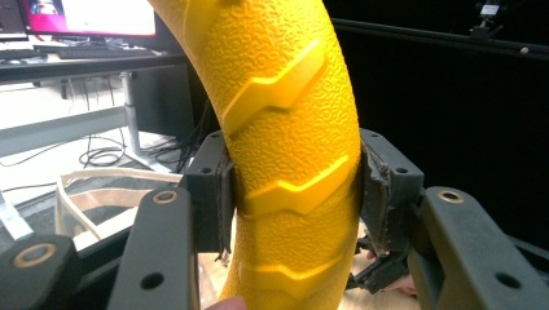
- distance the surface at (543, 159) to the monitor near (83, 16) (m): 2.260
- the monitor near (83, 16) distance to camera (m): 1.579
- the surface at (543, 159) z distance from camera (m): 0.978
- depth at the surface at (166, 154) (m): 2.194
- depth at the surface at (307, 234) (m): 0.088
